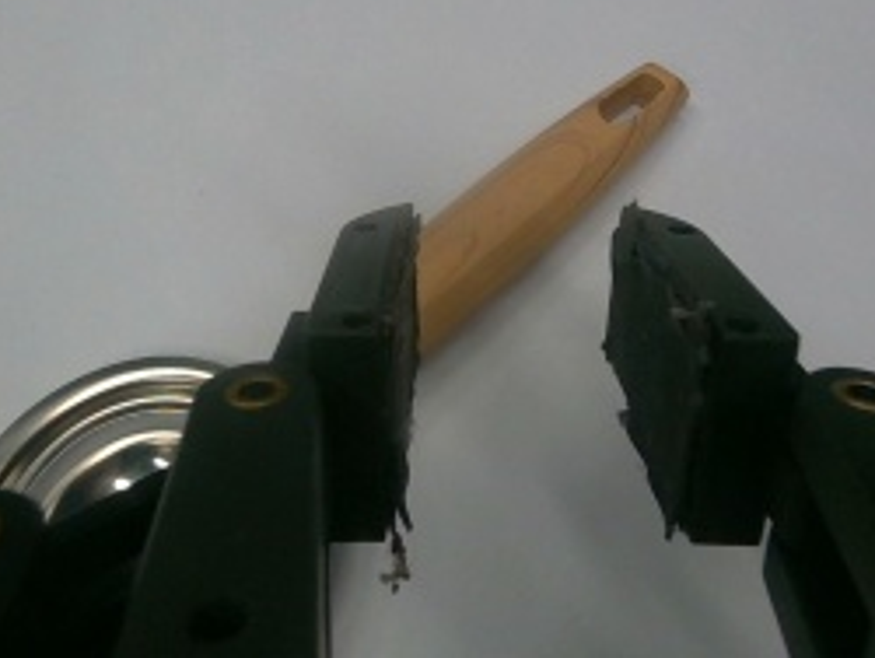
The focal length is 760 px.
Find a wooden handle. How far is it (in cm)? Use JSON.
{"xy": [540, 180], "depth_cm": 17.7}
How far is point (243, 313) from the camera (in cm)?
18.0
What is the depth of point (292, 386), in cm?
7.3
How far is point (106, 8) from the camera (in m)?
0.233
